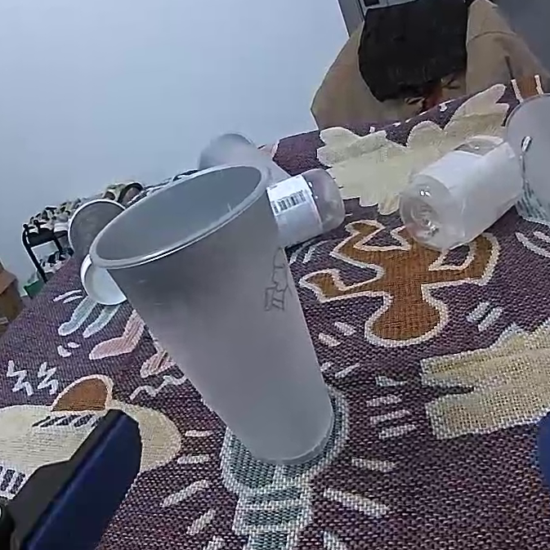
1. is the white bottle more than 5 cm across
Yep
2. Determine whether the white bottle must move left or right to become horizontally centred in the image.
Left
